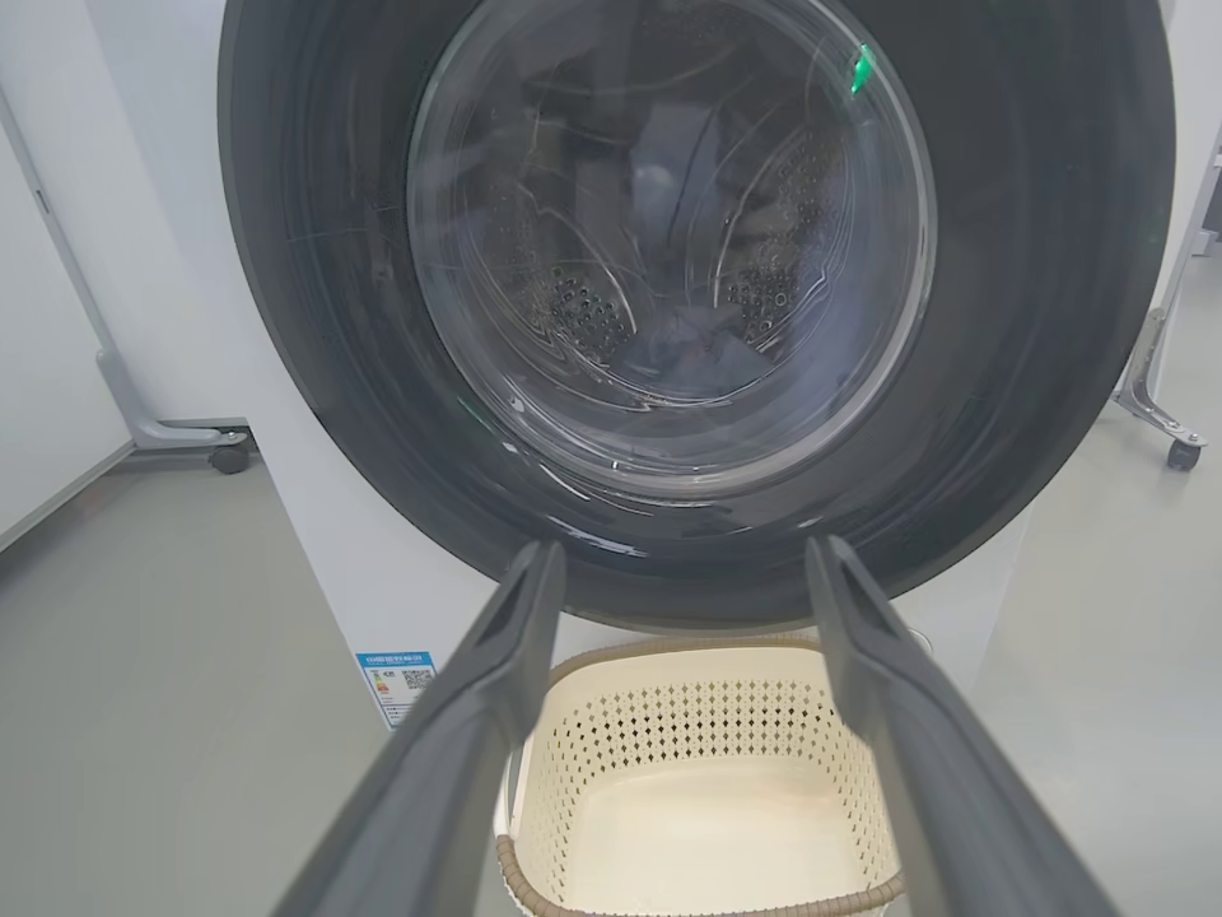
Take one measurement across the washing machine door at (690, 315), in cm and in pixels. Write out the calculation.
Physical size ≈ 43.5 cm
Edges: (261, 315), (1143, 315)
Apparent size = 1143 − 261 = 882 px
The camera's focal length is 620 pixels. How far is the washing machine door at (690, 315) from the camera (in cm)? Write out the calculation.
Depth = focal length × physical size ÷ apparent size = 620 × 43.5 ÷ 882 = 30.6 cm
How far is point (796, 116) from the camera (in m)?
0.338
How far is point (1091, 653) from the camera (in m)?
0.737
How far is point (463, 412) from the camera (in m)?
0.389
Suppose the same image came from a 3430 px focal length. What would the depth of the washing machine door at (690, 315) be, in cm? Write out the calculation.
Depth = focal length × physical size ÷ apparent size = 3430 × 43.5 ÷ 882 = 169.2 cm
